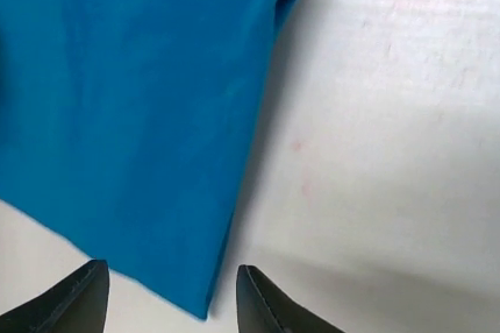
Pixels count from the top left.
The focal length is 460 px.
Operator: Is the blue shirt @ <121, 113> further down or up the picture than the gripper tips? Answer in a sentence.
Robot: In the picture, the blue shirt @ <121, 113> appears further up.
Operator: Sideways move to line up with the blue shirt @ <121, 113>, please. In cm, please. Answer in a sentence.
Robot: I need to move sideways to line up with the blue shirt @ <121, 113>, and the move is 3.6 cm left.
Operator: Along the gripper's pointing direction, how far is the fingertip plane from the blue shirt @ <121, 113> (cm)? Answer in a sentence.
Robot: Projected onto the approach axis, the distance from the fingertips to the blue shirt @ <121, 113> comes to 14.2 cm.
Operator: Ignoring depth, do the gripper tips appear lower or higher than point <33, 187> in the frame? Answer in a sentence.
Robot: In the frame, the gripper tips appear lower than point <33, 187>.
